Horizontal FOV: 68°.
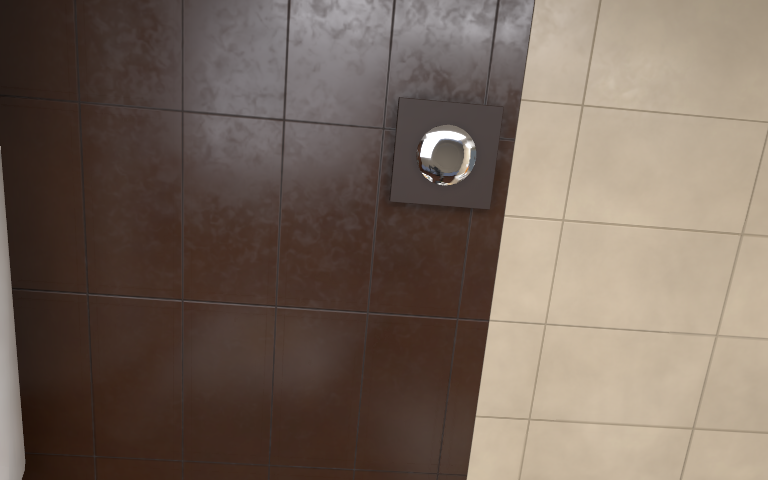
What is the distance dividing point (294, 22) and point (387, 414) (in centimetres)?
108.9

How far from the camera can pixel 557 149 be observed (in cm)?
148.5

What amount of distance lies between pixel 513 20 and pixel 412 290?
73.4 centimetres

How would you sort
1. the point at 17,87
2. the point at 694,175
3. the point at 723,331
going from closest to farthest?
the point at 17,87
the point at 694,175
the point at 723,331

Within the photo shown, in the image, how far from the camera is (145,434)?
5.402ft

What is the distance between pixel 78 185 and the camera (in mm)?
1460

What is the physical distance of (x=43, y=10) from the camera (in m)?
1.354

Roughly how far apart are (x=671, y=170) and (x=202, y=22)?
124.6 cm

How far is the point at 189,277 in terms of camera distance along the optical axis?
1.533 meters

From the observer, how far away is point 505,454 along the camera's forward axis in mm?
1710

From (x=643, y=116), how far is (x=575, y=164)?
20.6 cm

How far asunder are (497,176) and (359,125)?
381mm

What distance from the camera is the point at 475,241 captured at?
1.539m

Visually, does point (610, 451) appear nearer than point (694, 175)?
No

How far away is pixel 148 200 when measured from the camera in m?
1.477

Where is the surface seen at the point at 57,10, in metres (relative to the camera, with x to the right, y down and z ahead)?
(-0.771, -0.542, 1.355)

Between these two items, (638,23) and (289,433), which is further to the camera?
(289,433)

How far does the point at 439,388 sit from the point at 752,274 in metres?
0.927

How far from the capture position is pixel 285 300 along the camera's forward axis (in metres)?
1.560

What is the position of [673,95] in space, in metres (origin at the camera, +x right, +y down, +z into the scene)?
(0.737, -0.368, 1.462)

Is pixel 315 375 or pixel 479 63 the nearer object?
pixel 479 63

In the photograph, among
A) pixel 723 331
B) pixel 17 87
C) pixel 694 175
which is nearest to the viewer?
pixel 17 87

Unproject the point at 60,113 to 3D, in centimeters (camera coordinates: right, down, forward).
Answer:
(-79.7, -31.2, 141.4)
